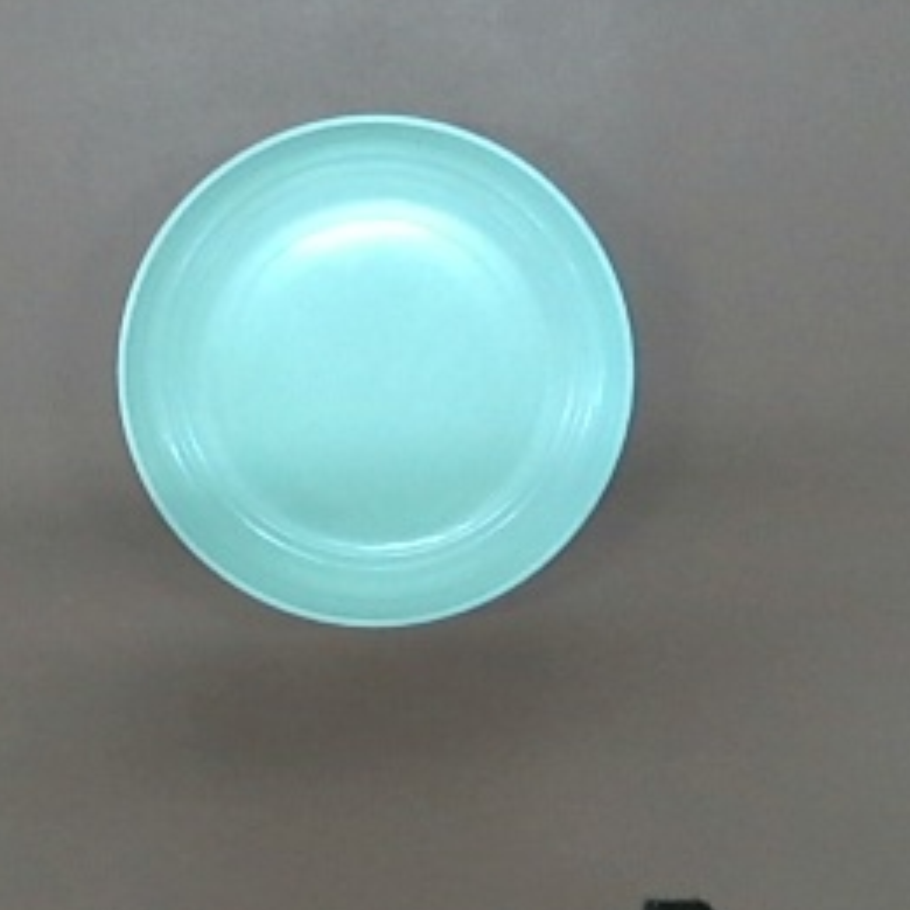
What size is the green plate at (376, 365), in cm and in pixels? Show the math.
Real size ≈ 19.5 cm
Edges: (120, 371), (631, 371)
Size in the image = 631 - 120 = 511 px
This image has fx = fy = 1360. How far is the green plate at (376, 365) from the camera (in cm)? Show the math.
Distance from the camera = focal length * real size / size in the image = 1360 * 19.5 / 511 = 51.9 cm
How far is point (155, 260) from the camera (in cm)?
51.6
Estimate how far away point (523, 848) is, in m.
0.568
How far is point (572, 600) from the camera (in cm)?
55.3
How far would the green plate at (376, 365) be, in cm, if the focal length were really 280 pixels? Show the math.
Distance from the camera = focal length * real size / size in the image = 280 * 19.5 / 511 = 10.7 cm
